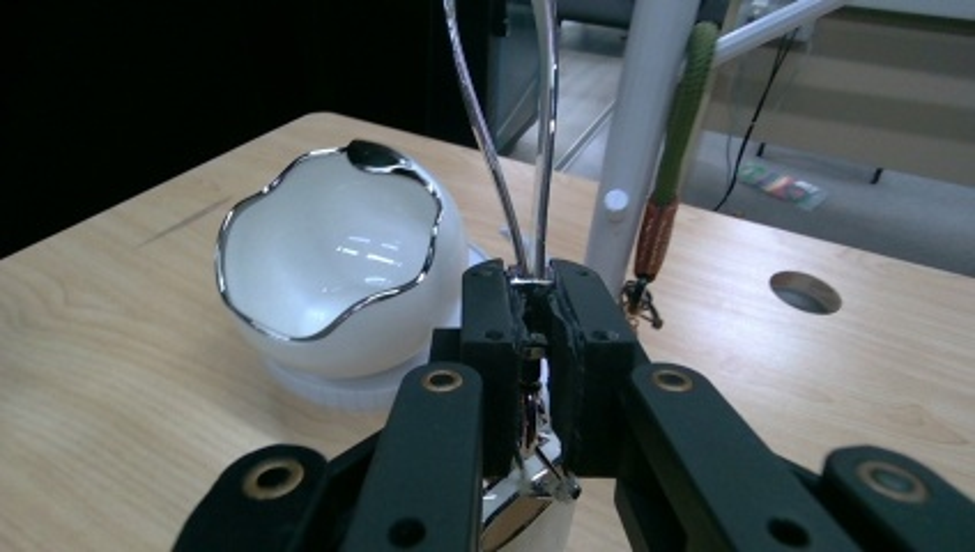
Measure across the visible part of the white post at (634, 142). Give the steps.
Real span ≈ 1.9 cm
Edge pixels: (608, 136), (659, 149)
Span in pixels = sqrt((659 - 608)^2 + (149 - 136)^2) = 53 px
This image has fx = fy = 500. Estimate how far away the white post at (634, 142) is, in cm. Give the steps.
Depth = focal length * real span / span in pixels = 500 * 1.9 / 53 = 17.9 cm
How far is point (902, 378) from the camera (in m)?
0.313
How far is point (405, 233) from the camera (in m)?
0.308
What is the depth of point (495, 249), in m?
0.402
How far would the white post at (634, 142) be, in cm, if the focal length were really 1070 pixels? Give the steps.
Depth = focal length * real span / span in pixels = 1070 * 1.9 / 53 = 38.4 cm
